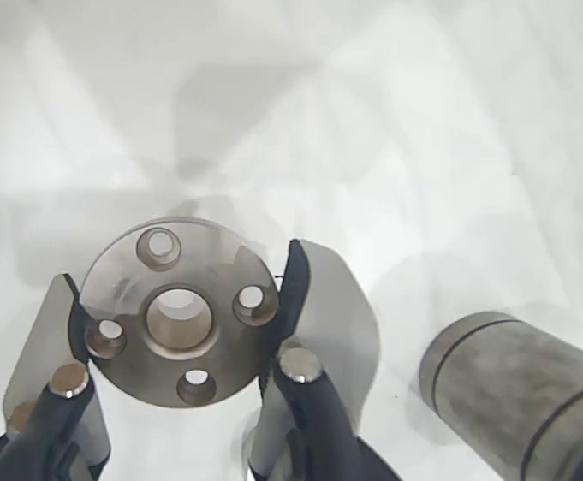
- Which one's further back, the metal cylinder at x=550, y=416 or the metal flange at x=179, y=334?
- The metal cylinder
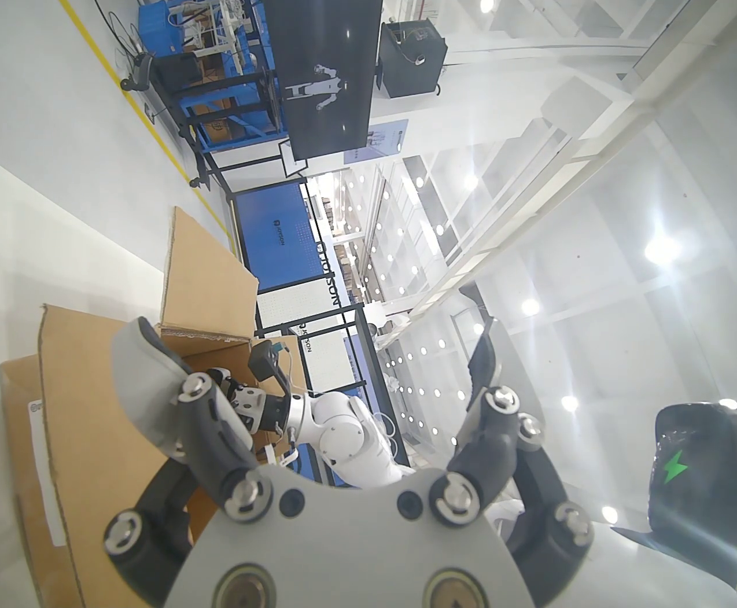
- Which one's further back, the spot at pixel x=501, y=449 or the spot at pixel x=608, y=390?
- The spot at pixel x=608, y=390
